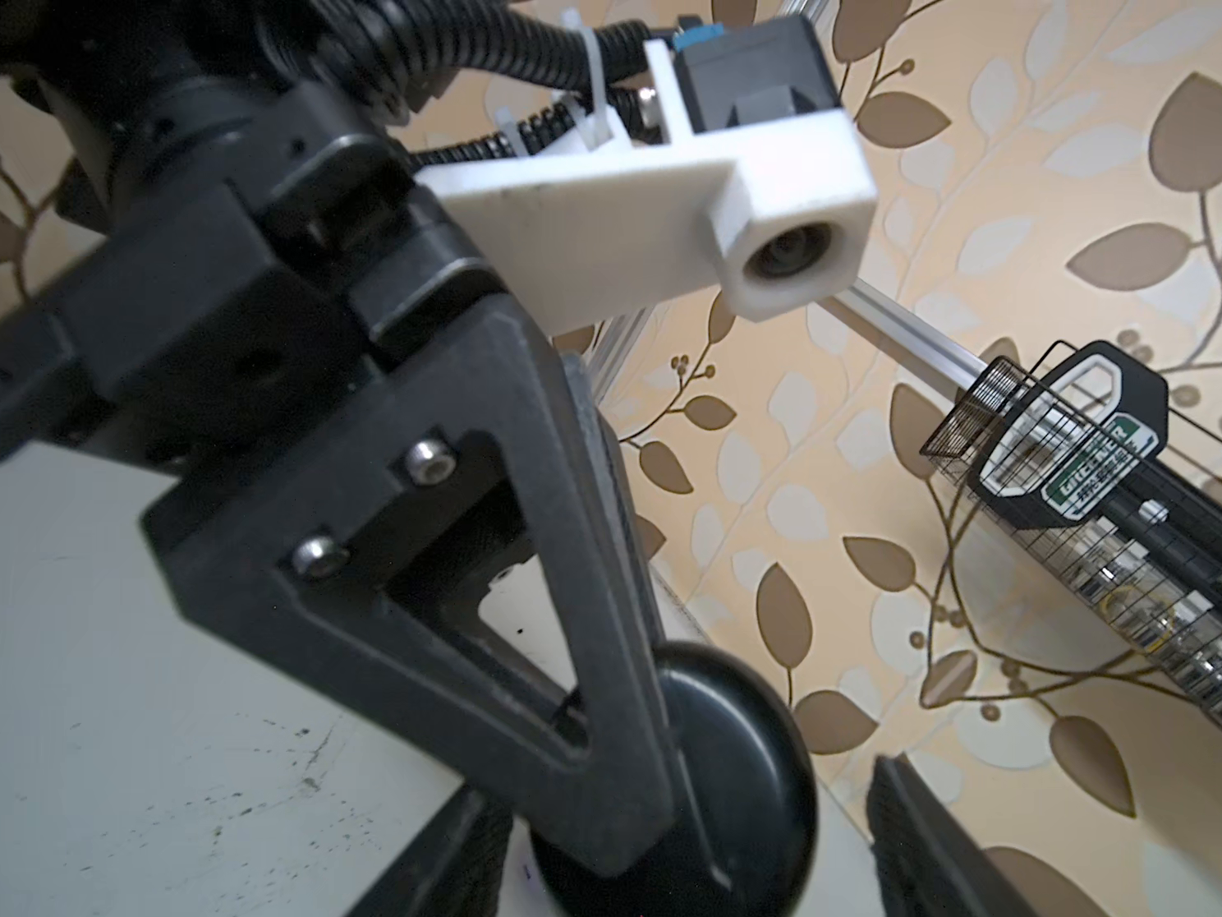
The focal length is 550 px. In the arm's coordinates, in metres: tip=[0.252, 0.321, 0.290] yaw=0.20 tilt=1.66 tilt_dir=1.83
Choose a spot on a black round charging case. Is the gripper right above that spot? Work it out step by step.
Black round charging case: at (735, 812)
Spot straight below the gripper: (685, 794)
Error right in the image ≈ 0.005 m
Error up in the image ≈ -0.007 m
Image right, in the arm's axes = (cos(yaw), sin(yaw)) = (cos(0.20), sin(0.20)) = (0.980, 0.199)
Image up, in the arm's axes = (-sin(yaw), cos(yaw)) = (-0.199, 0.980)
Move = error right · image right + error up · image up = 0.005 · (0.980, 0.199) + (-0.007) · (-0.199, 0.980) = (0.006, -0.006) m
Target = tip + move = (0.252, 0.321) + (0.006, -0.006) = (0.258, 0.315) m
Length of the move = √(0.006² + (-0.006)²) = 0.008 m
Lined up (within 0.02 m)? 0.008 < 0.02, so yes
